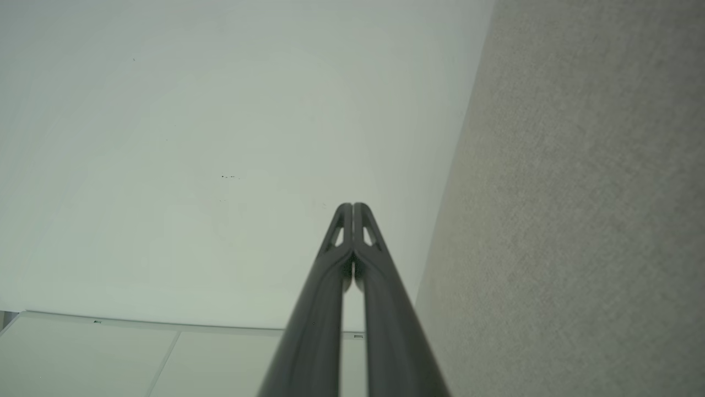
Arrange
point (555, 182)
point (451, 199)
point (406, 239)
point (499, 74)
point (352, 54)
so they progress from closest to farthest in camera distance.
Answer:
point (555, 182)
point (499, 74)
point (451, 199)
point (352, 54)
point (406, 239)

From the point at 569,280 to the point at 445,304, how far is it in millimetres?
237

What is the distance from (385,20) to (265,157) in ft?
1.314

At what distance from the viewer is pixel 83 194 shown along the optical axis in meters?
0.731

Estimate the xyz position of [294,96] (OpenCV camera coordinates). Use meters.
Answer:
(-0.121, -0.215, 0.580)

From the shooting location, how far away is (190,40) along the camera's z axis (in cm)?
51.9

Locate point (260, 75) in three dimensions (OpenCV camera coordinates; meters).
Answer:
(-0.187, -0.249, 0.556)

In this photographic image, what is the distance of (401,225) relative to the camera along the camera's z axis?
0.786 meters

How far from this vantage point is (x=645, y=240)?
0.121 m

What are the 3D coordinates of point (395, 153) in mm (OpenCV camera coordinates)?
(109, -102, 653)

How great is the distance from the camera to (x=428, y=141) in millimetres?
634

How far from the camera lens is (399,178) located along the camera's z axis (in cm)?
69.4

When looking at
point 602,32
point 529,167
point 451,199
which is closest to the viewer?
point 602,32

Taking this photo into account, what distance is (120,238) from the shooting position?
0.821 metres

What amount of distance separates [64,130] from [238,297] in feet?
2.311

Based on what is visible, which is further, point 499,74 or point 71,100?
point 71,100

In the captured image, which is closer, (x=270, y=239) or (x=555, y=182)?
(x=555, y=182)

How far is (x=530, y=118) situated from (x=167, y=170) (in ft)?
2.560

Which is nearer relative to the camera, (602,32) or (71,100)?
(602,32)

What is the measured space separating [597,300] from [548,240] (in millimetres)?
47

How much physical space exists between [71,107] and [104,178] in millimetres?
191

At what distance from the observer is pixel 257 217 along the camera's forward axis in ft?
2.549

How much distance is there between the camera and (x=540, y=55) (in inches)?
7.57
